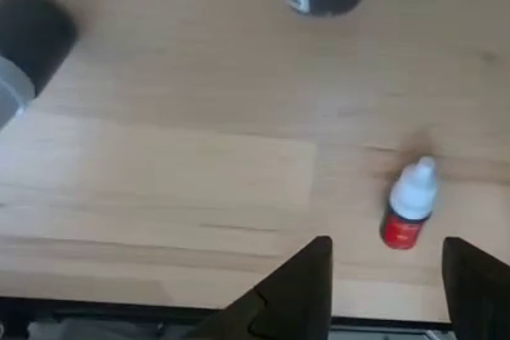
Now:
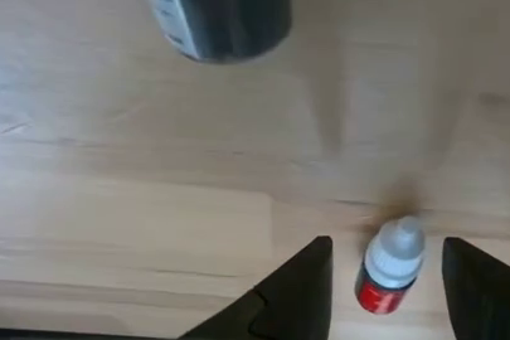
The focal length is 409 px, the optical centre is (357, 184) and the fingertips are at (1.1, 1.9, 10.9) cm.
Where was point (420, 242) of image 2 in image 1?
[434, 179]
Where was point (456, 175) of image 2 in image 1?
[461, 125]
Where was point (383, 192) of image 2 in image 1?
[404, 139]
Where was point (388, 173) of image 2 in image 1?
[409, 122]
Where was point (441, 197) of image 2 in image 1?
[451, 143]
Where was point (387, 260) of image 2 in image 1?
[409, 192]
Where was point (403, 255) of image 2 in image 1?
[422, 186]
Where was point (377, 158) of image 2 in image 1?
[402, 107]
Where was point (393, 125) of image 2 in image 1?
[417, 79]
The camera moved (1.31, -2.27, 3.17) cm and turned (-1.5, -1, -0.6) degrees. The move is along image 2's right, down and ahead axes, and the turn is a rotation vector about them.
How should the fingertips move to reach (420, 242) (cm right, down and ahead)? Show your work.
In image 1: (434, 179)
Lens distortion: small
With the camera's turn undone = (434, 179) rotated by (1.5, 1, 0.6) degrees = (442, 169)
Parallax in y = 169 - 242 = -73 px
Pixels from centre = 169 - 184 = -15 px
Depth = (focal length * move down - pixels from centre * move ahead) / parallax = (409 * (-2.27) - (-15) * 3.17) / (-73) = (-928.43 - (-47.55)) / (-73) = -880.88 / (-73) = 12.1 cm
Right of the camera = (x - centre x) * depth / focal length = (420 - 357) * 12.1 / 409 = 1.9 cm
Down from the camera = (y - centre y) * depth / focal length = (242 - 184) * 12.1 / 409 = 1.7 cm
Offset = (right, down, depth) - fingertips = (1.9, 1.7, 12.1) - (1.1, 1.9, 10.9) = (0.8, -0.2, 1.2) cm
Between the fingers? maybe
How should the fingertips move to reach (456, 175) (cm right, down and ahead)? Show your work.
In image 1: (461, 125)
Lens distortion: small
With the camera's turn undone = (461, 125) rotated by (1.5, 1, 0.6) degrees = (470, 115)
Parallax in y = 115 - 175 = -60 px
Pixels from centre = 115 - 184 = -69 px
Depth = (focal length * move down - pixels from centre * move ahead) / parallax = (409 * (-2.27) - (-69) * 3.17) / (-60) = (-928.43 - (-218.73)) / (-60) = -709.7 / (-60) = 11.8 cm
Right of the camera = (x - centre x) * depth / focal length = (456 - 357) * 11.8 / 409 = 2.9 cm
Down from the camera = (y - centre y) * depth / focal length = (175 - 184) * 11.8 / 409 = -0.3 cm
Offset = (right, down, depth) - fingertips = (2.9, -0.3, 11.8) - (1.1, 1.9, 10.9) = (1.8, -2.2, 0.9) cm
Between the fingers? no
